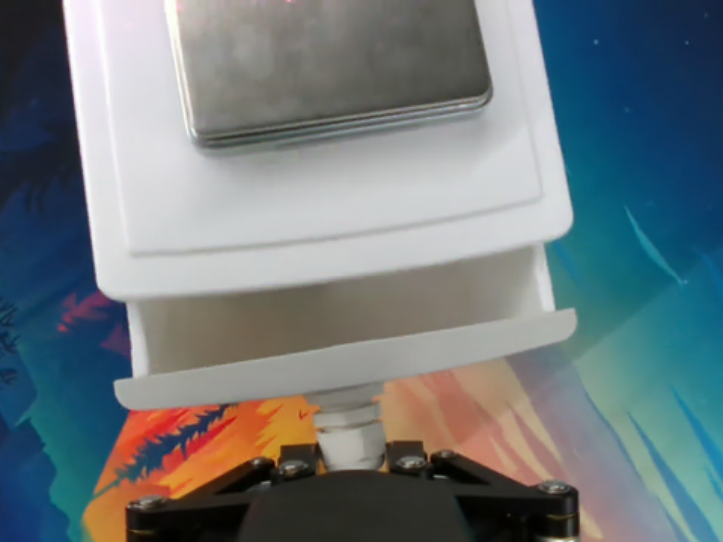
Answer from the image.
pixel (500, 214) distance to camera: 24.5 cm.
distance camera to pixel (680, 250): 45.9 cm.
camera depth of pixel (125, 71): 23.4 cm.
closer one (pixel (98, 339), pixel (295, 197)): Pixel (295, 197).
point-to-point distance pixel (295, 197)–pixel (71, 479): 26.9 cm.
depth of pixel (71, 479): 40.3 cm.
